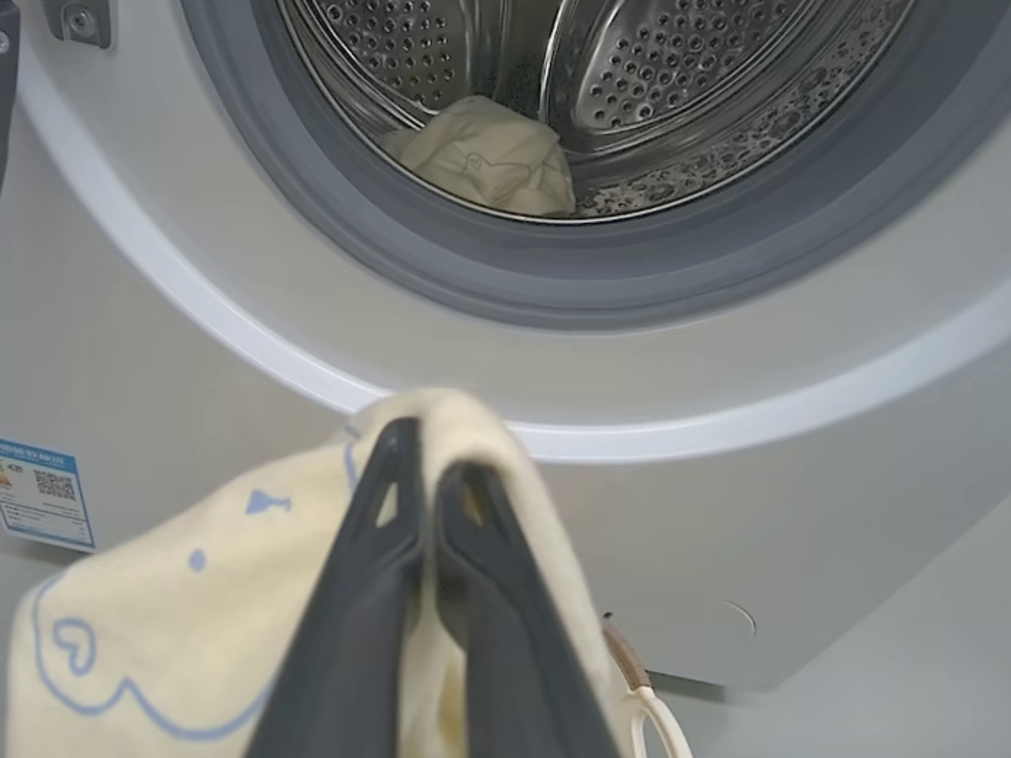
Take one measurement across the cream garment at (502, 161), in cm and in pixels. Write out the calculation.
Actual size ≈ 12.3 cm
Edges: (427, 126), (573, 195)
Apparent size = √((573 − 427)² + (195 − 126)²) = 161 px
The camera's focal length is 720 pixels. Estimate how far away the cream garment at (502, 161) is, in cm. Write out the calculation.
Depth = focal length × actual size ÷ apparent size = 720 × 12.3 ÷ 161 = 55.0 cm
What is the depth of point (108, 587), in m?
0.101
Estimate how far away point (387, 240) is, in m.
0.337
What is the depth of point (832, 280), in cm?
32.7
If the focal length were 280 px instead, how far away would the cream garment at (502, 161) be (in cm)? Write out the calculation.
Depth = focal length × actual size ÷ apparent size = 280 × 12.3 ÷ 161 = 21.4 cm
